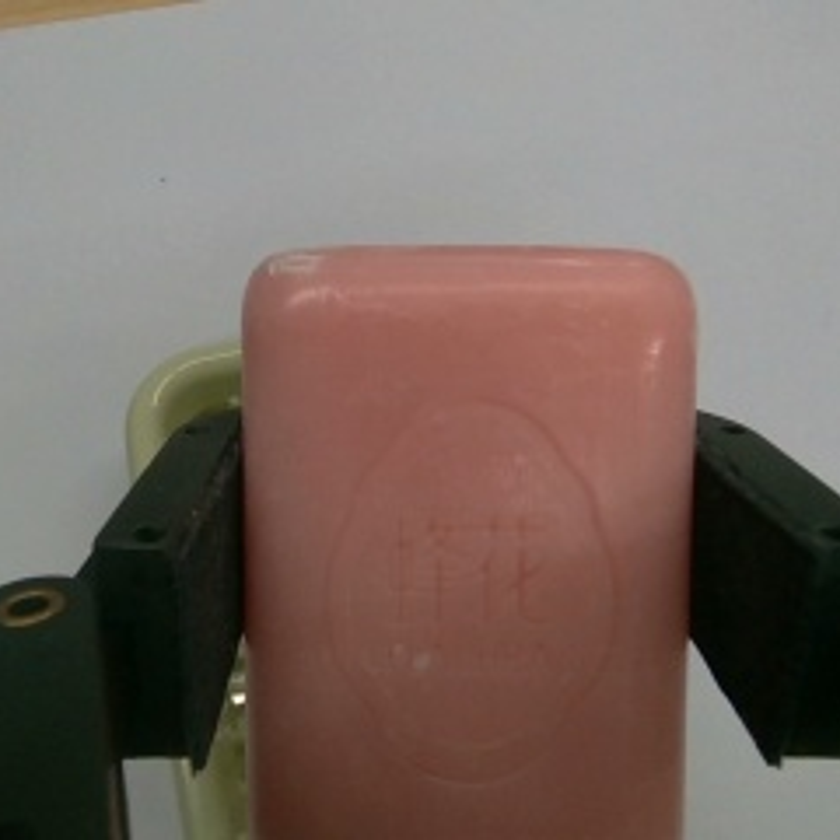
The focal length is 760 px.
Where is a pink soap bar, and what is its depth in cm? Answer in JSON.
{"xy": [470, 386], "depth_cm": 7.9}
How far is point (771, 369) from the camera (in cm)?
22.0
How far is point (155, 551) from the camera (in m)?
0.066
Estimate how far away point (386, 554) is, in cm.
7.8
